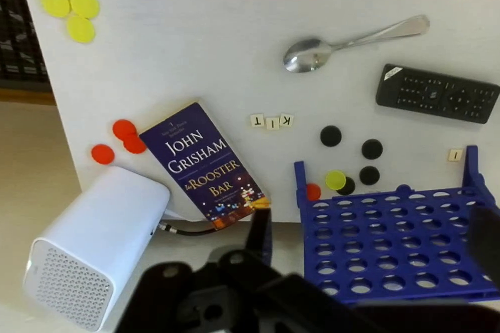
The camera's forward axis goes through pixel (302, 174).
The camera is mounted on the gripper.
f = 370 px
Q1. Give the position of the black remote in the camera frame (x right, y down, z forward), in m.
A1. [0.154, -0.113, 0.488]

